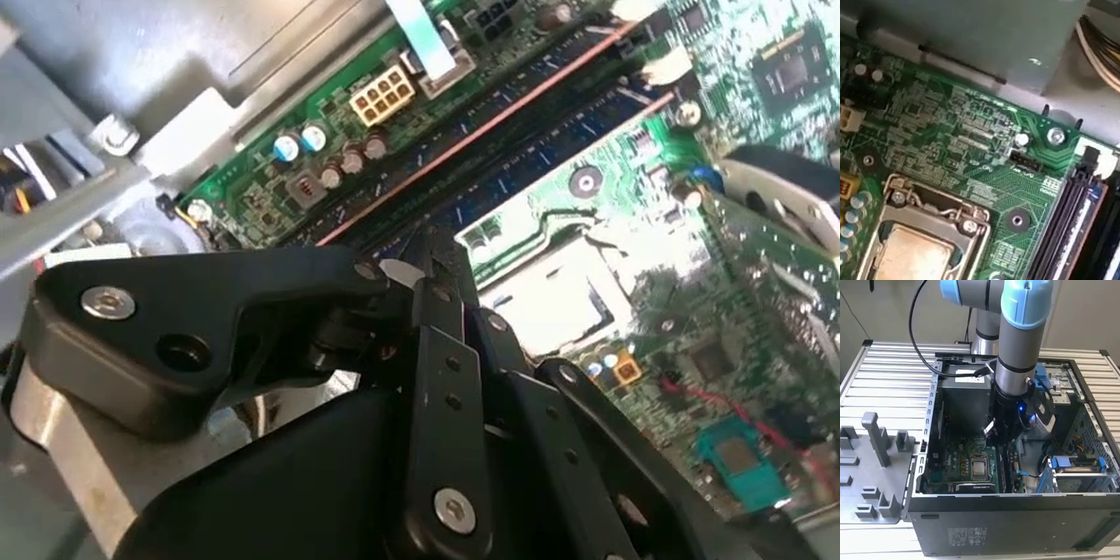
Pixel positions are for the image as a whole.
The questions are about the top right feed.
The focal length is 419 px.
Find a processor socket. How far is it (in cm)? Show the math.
Location: (915, 269)
Edges: (869, 243), (971, 276)
Span in pixels = √((971 - 869)² + (276 - 243)²) = 107 px
True span ≈ 5.1 cm
Distance = focal length × true span / span in pixels = 419 × 5.1 / 107 = 20.0 cm
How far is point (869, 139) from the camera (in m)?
0.194
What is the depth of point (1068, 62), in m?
0.200
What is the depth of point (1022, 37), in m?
0.105
